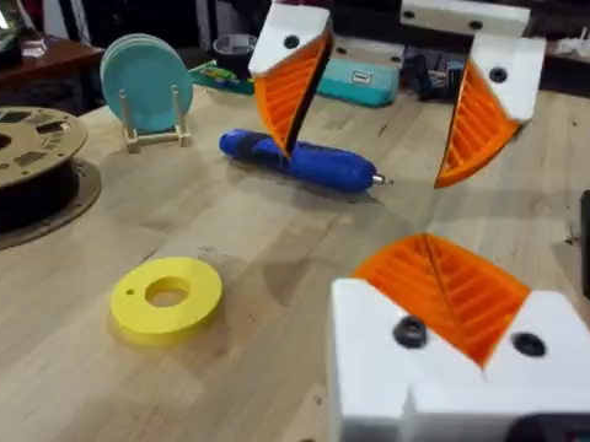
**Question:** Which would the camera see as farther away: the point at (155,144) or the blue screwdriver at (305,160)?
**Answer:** The point at (155,144)

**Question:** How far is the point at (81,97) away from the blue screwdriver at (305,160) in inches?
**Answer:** Roughly 97.9 inches

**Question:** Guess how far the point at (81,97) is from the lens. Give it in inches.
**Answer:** Roughly 102.3 inches

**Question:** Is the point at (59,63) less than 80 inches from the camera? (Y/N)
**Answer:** Y

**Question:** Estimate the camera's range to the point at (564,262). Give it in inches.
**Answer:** Roughly 17.2 inches

